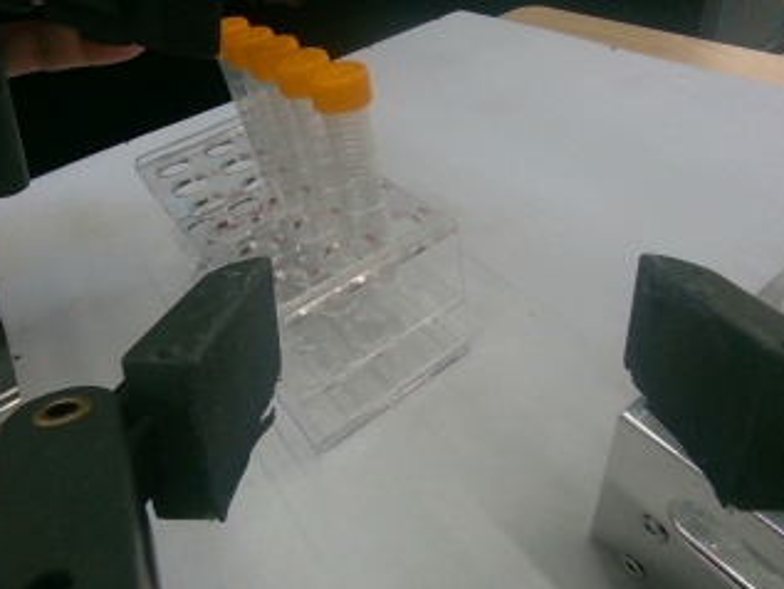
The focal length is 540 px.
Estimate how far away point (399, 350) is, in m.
0.25
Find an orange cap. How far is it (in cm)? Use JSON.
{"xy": [340, 85], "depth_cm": 17.6}
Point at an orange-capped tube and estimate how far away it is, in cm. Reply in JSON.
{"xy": [275, 48], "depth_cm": 20.7}
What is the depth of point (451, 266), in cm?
28.3
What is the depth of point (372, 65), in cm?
50.5
